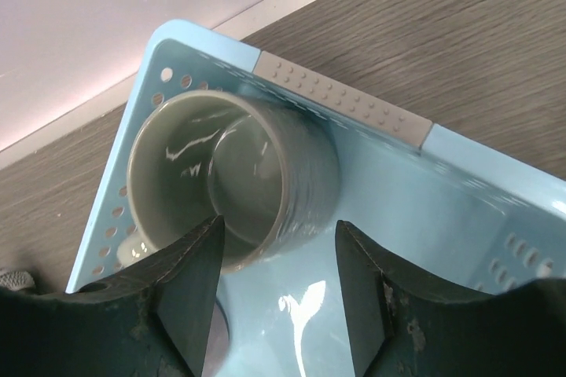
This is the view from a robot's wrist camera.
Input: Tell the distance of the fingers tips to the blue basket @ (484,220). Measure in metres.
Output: About 0.121 metres.
